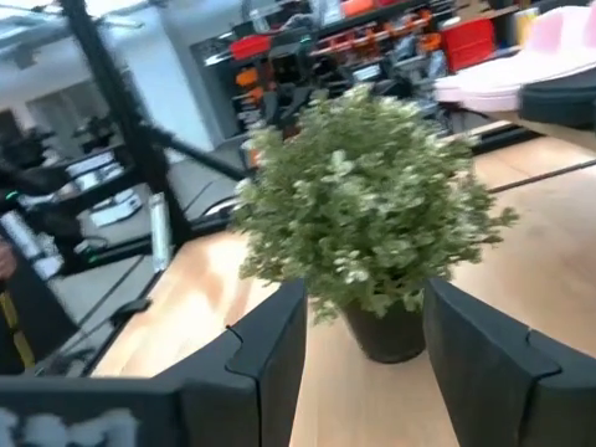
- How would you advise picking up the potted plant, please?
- Grip the pot gently, keeping it upright.
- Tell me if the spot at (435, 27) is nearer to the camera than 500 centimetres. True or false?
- True
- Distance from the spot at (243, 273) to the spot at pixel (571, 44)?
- 40 centimetres
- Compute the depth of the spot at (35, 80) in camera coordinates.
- 391 centimetres
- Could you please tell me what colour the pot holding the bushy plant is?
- The pot is black.
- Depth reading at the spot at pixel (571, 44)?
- 39 centimetres
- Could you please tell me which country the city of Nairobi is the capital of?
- Kenya
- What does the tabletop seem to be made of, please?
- Light-coloured wood
